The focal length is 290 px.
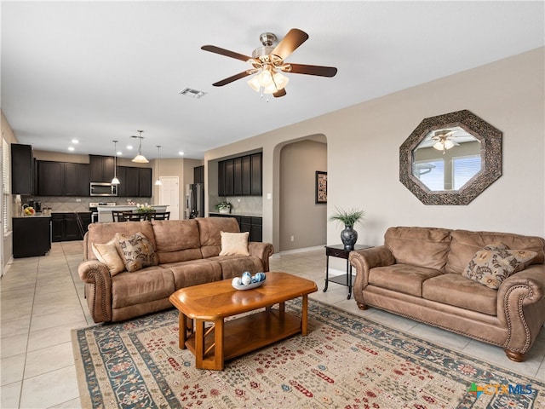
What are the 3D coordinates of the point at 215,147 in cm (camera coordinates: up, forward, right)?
(159, 814, -161)

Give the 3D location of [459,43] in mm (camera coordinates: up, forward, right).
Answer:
(1540, 2771, 1784)

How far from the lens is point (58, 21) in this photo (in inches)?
96.0

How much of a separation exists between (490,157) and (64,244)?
393 inches

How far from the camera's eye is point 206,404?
1.78 m

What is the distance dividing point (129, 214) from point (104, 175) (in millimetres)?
5125

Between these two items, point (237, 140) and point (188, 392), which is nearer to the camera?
point (188, 392)

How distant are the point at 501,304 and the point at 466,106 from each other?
2.22 meters

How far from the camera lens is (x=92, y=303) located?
282 centimetres

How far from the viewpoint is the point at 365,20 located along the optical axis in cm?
242

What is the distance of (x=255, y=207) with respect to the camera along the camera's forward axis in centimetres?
777

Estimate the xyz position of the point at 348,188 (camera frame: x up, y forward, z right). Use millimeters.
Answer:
(253, 4660, 1223)

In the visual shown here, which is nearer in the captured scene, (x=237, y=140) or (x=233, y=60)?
(x=233, y=60)

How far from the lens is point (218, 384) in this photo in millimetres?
1969

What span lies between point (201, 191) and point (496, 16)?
836cm

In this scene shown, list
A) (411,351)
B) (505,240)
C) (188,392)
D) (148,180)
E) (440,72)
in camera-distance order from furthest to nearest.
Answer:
(148,180), (440,72), (505,240), (411,351), (188,392)

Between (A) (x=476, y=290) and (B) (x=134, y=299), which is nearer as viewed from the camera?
(A) (x=476, y=290)

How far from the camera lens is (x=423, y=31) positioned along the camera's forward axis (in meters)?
2.59

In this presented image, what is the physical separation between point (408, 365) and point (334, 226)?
2.80m

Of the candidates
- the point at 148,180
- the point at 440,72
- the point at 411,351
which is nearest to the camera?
the point at 411,351

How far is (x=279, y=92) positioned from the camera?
122 inches

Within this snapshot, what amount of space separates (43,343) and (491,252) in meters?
4.08

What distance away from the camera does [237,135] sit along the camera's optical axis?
6.65 m
